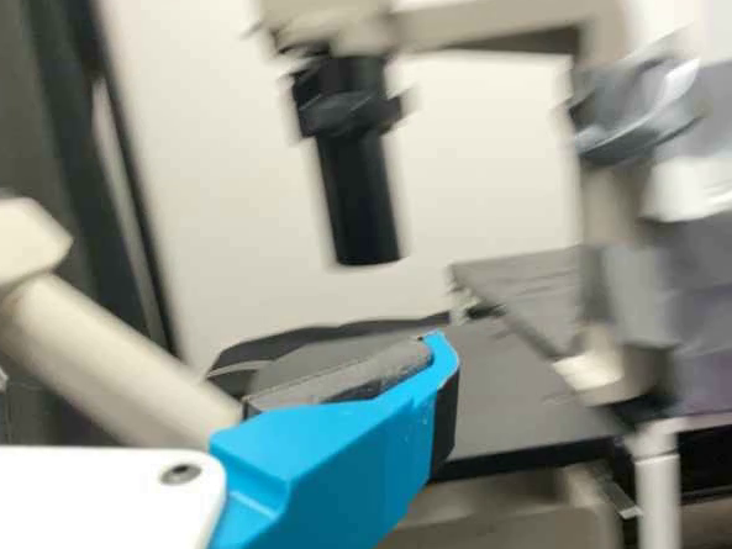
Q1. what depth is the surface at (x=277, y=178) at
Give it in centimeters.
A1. I'd estimate 116.8 cm.

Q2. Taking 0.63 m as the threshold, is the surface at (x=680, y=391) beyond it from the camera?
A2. No.

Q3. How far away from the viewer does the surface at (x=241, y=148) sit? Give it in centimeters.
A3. The camera is 116.3 cm from the surface at (x=241, y=148).

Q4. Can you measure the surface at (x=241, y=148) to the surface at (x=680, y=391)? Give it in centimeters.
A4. ~103.3 cm

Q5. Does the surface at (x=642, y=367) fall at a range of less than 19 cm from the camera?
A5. No.

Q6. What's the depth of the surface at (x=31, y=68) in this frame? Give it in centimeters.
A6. 100.0 cm.

